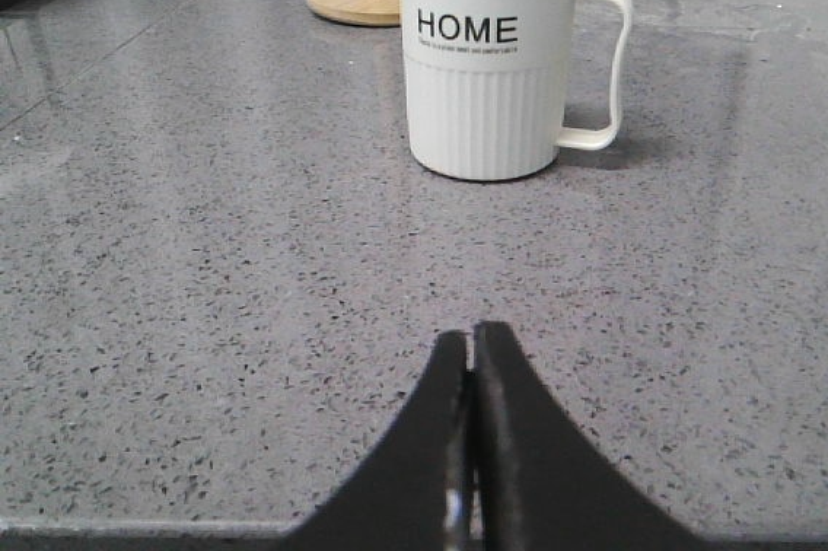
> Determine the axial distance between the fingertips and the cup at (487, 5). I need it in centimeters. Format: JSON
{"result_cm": 20.6}
